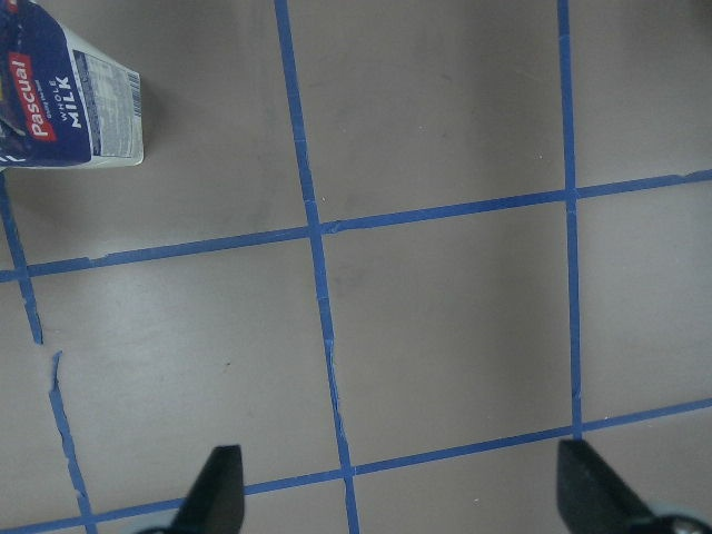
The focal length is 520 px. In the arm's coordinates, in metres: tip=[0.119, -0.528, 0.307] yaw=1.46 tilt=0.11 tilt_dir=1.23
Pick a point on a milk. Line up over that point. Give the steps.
Milk: pixel (75, 108)
Going straight down, the gripper lands at: (334, 285)
Error right in the image ≈ -0.155 m
Error up in the image ≈ 0.133 m
Image right, in the arm's axes = (cos(yaw), sin(yaw)) = (cos(1.46), sin(1.46)) = (0.111, 0.994)
Image up, in the arm's axes = (-sin(yaw), cos(yaw)) = (-0.994, 0.111)
Move = error right × image right + error up × image up = -0.155 × (0.111, 0.994) + 0.133 × (-0.994, 0.111) = (-0.149, -0.139) m
Goal = tip + move = (0.119, -0.528) + (-0.149, -0.139) = (-0.030, -0.667) m
Distance to move = √((-0.149)² + (-0.139)²) = 0.204 m
Lined up to begin with (within 0.02 m)? 0.204 ≥ 0.02, so no
